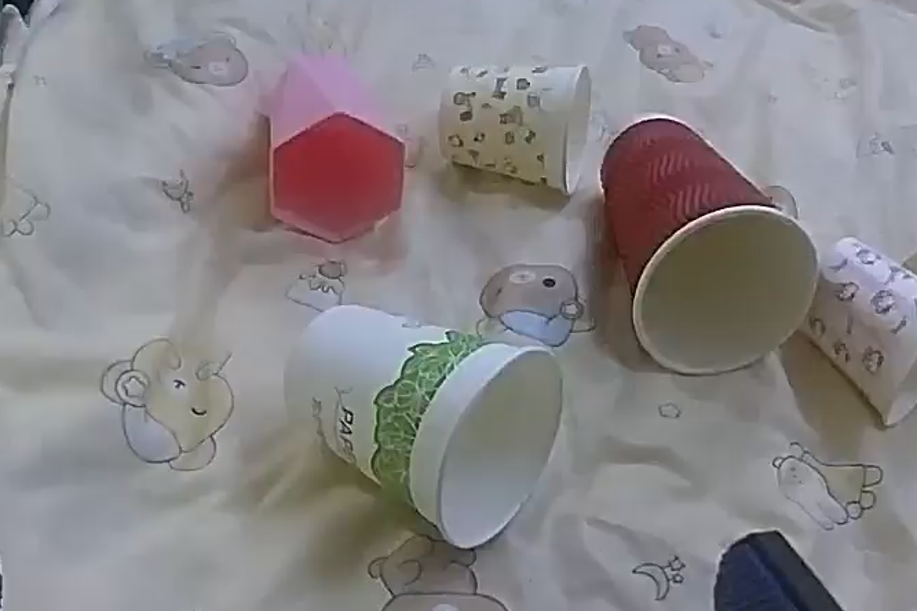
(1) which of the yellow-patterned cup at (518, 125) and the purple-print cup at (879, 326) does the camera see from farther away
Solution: the yellow-patterned cup
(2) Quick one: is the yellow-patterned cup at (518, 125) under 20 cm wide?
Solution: yes
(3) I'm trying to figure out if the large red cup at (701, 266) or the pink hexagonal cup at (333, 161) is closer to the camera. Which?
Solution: the large red cup
